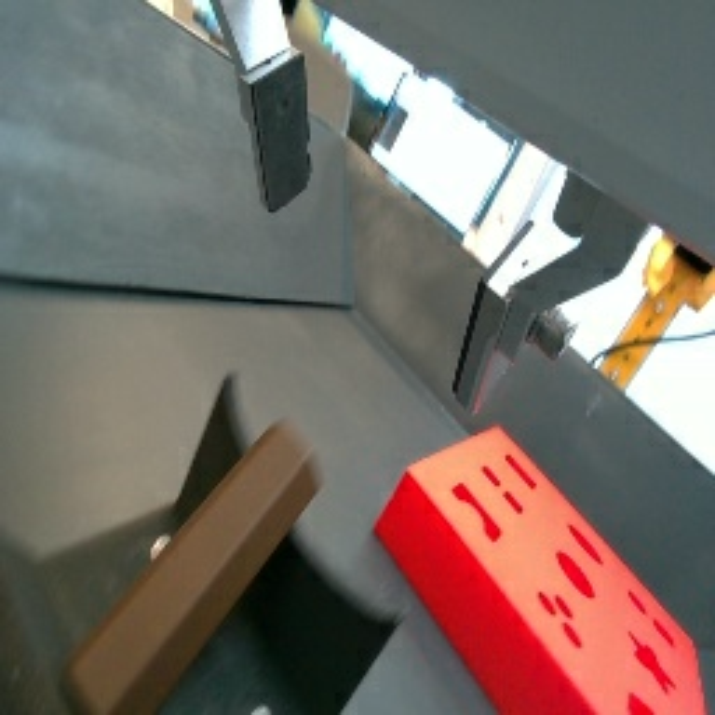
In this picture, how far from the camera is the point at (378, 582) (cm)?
29.9 cm
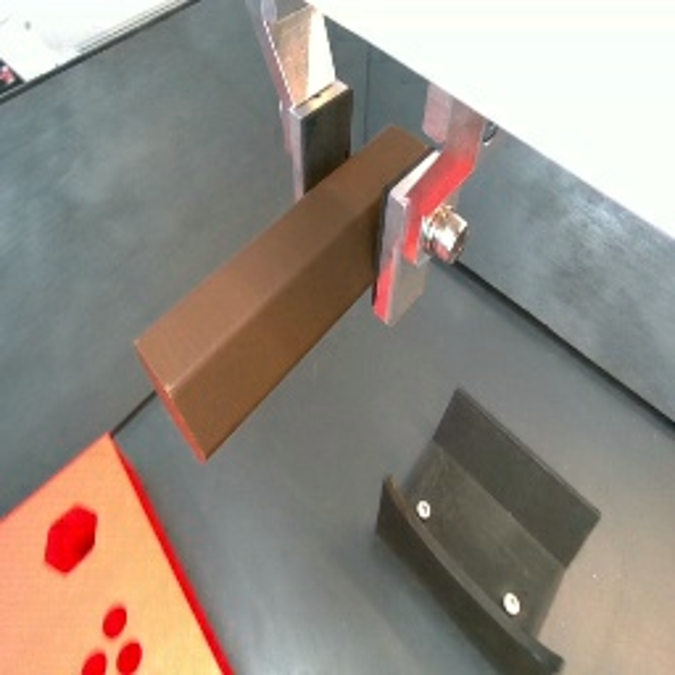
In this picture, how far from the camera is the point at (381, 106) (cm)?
48.5 cm
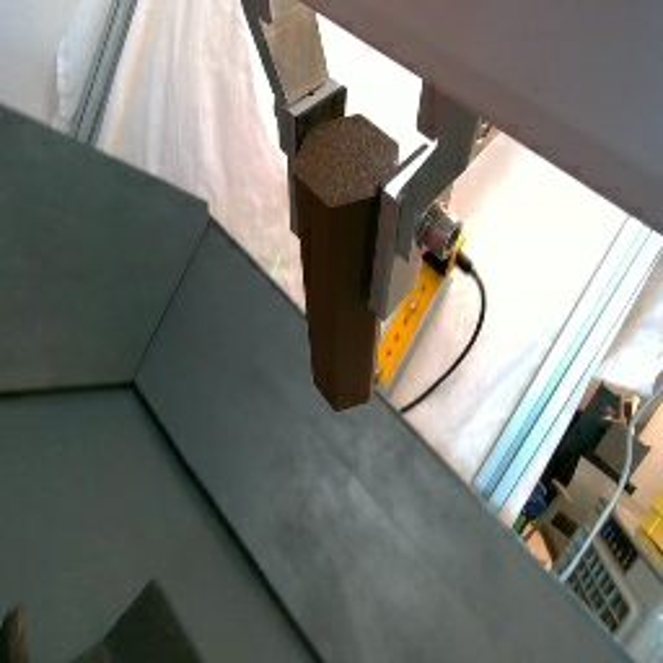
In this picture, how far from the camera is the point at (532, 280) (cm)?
50.8 cm
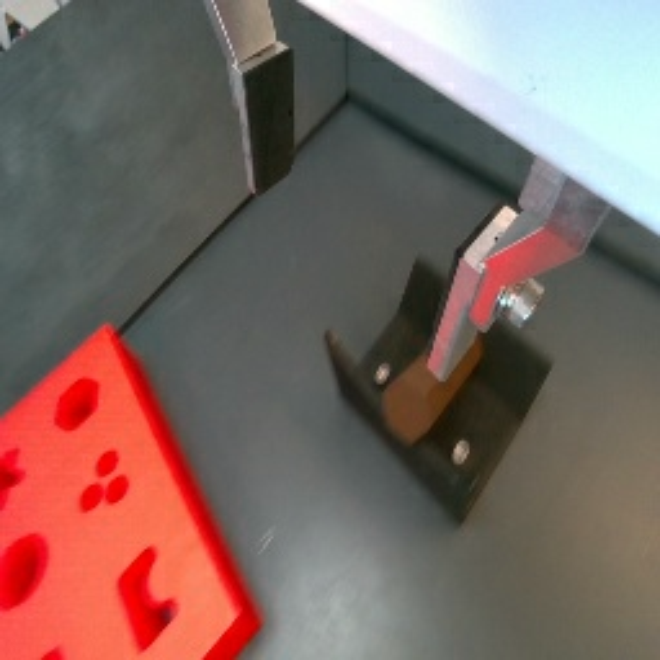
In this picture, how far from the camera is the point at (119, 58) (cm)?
39.5 cm
